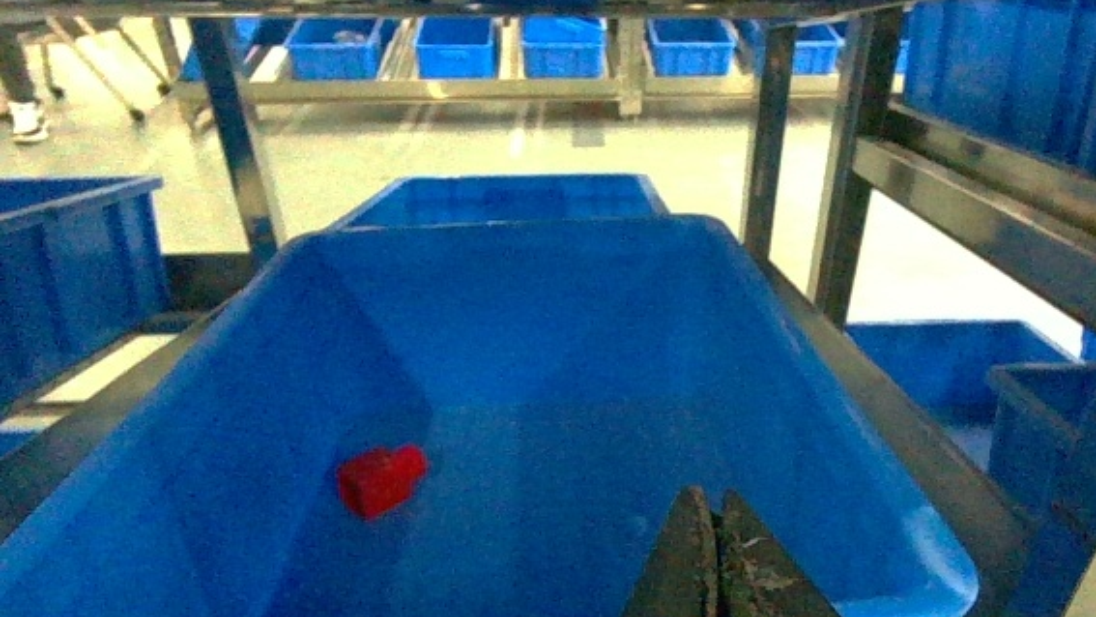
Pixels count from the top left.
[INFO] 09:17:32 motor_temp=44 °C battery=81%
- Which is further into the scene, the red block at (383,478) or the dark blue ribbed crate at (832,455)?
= red block
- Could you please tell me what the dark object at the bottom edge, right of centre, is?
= It appears to be the pair of dark, worn jaws of a gripper.
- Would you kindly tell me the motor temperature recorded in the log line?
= 44 °C
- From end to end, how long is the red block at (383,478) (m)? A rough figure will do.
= 0.06
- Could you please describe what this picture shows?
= A gripper reaches over a blue plastic bin holding a small red object, with metal racks and more blue bins around it.
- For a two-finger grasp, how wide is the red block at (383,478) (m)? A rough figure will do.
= 0.04
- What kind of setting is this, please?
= An indoor storage or warehouse area.
